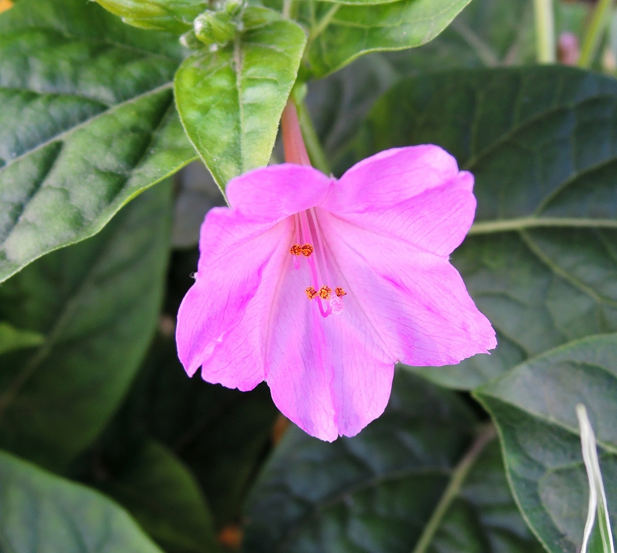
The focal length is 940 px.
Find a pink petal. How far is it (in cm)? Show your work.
Location: (324, 364)
Edges: (286, 270), (358, 431)
Size in the image = sqrt((358 - 286)^2 + (431 - 270)^2) = 176 px
Real size ≈ 1.6 cm
Depth = focal length * real size / size in the image = 940 * 1.6 / 176 = 8.5 cm
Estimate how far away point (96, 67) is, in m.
0.09
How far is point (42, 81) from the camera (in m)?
0.09
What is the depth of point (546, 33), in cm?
12.2
